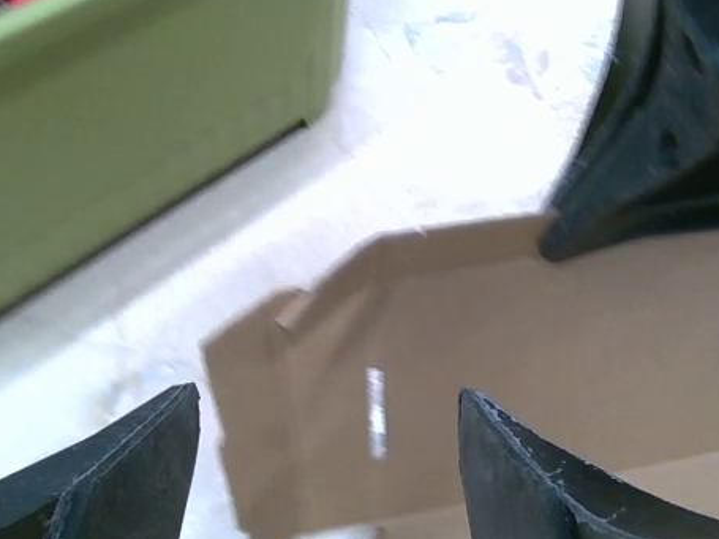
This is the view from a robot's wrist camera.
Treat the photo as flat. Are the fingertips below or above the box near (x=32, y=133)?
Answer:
below
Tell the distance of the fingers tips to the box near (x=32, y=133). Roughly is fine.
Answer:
18 cm
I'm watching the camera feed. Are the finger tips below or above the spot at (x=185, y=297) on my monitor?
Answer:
below
